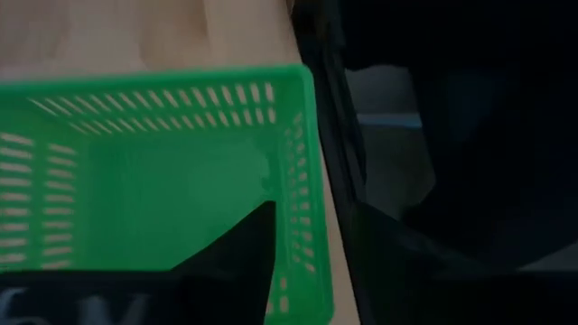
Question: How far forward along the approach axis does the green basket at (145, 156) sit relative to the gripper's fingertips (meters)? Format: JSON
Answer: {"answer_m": 0.076}

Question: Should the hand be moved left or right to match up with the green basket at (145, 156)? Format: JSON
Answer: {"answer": "left"}

